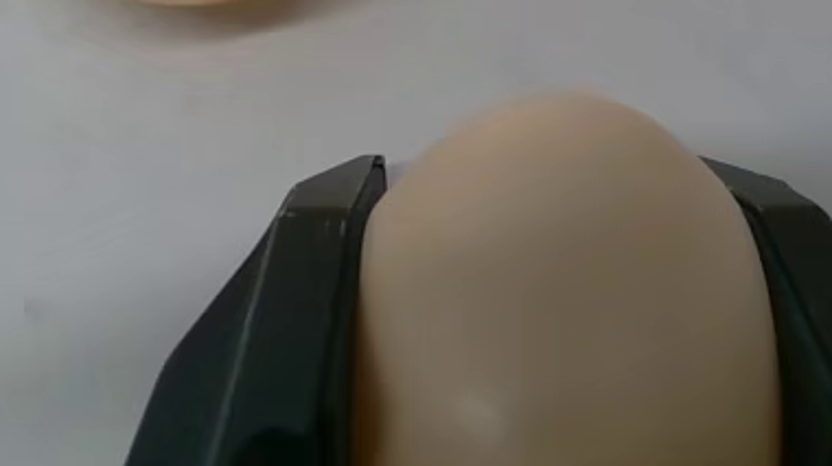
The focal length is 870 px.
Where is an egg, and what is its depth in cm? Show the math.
Pixel: (568, 379)
Edges: (357, 370), (775, 358)
Apparent size = √((775 - 357)² + (370 - 358)²) = 418 px
Real size ≈ 3.3 cm
Depth = focal length × real size / apparent size = 870 × 3.3 / 418 = 6.9 cm
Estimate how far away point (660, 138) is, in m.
0.078
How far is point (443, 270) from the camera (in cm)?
6.8
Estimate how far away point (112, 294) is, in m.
0.096
